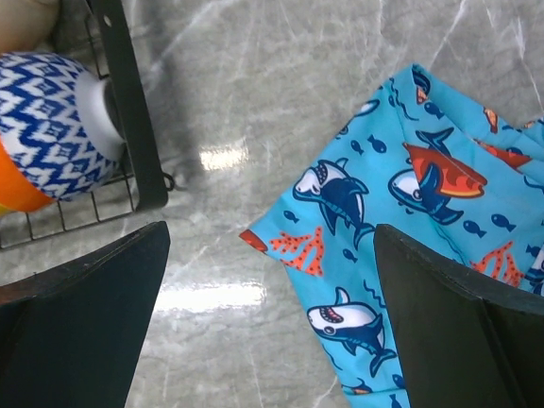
### What's the distance from my viewpoint to the whale-print cloth at (x=427, y=163)? Answer in a sentence.
The camera is separated from the whale-print cloth at (x=427, y=163) by 27.2 cm.

### Compute the real length of the blue zigzag bowl at (x=58, y=131). Answer in a sentence.
From one end to the other, the blue zigzag bowl at (x=58, y=131) is roughly 10.3 cm.

